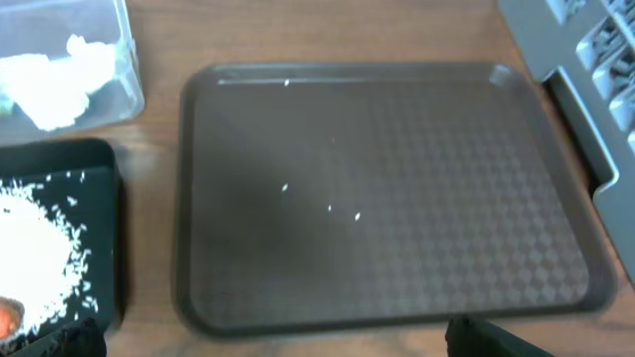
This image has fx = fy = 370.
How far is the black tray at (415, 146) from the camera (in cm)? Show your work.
Physical size ≈ 41.5 cm
Edge pixels: (178, 202), (581, 189)
Apparent size = √((581 - 178)² + (202 - 189)²) = 403 px
Depth = focal length × physical size / apparent size = 370 × 41.5 / 403 = 38.1 cm
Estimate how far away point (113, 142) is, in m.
0.389
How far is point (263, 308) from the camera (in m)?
0.325
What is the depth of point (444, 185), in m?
0.383
